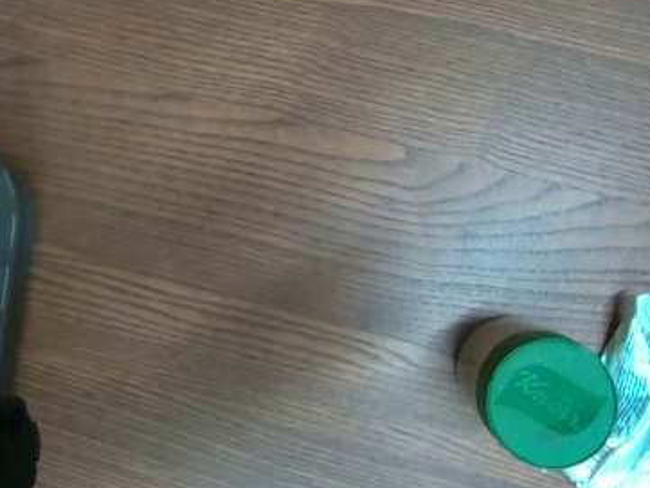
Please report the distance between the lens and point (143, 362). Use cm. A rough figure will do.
39 centimetres
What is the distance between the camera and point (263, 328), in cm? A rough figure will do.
38 centimetres
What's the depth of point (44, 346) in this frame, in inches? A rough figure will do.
15 inches
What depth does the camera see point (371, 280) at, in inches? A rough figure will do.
15 inches
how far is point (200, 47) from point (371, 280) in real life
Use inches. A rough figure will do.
8 inches
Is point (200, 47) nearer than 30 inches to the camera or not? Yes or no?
yes
